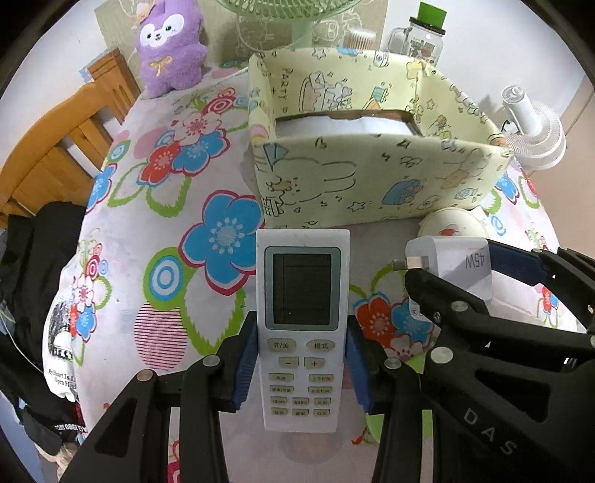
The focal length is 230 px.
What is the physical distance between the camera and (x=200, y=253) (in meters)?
0.184

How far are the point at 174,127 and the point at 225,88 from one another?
11.3 cm

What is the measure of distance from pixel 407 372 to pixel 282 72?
25.0 cm

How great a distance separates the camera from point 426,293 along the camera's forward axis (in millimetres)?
96

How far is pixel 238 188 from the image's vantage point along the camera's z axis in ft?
0.675

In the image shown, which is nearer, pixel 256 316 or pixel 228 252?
pixel 256 316

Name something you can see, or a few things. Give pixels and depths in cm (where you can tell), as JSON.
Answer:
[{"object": "white remote", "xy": [301, 319], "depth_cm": 10.5}, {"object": "dark clothes", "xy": [40, 282]}, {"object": "purple plush", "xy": [171, 48]}, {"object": "flowery table", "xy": [178, 207], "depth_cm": 20.0}]

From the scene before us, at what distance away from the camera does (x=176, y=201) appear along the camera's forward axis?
202 mm

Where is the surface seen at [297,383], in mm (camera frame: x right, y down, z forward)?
(-1, 64, 107)

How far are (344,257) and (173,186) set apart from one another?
20.4 centimetres

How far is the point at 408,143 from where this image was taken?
10.0cm

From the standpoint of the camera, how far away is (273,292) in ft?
0.343

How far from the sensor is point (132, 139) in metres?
0.248

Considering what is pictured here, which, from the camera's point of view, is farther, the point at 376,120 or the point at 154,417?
the point at 376,120

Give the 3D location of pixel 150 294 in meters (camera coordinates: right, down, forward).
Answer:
(-0.134, 0.031, 0.171)

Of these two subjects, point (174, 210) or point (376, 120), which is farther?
point (376, 120)

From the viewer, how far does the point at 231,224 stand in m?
0.193

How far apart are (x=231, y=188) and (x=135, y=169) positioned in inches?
6.19
